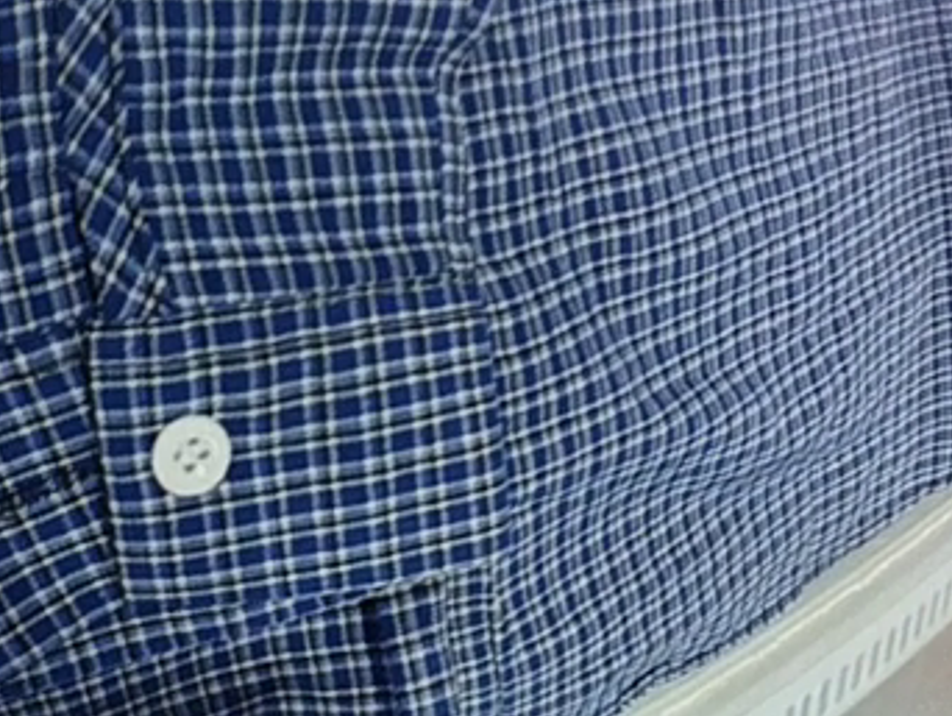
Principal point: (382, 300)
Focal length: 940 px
how far is the white button from the camera along each axis (x right, y down, z forward)? give three numbers in centimetres. (-2.8, 2.3, 13.9)
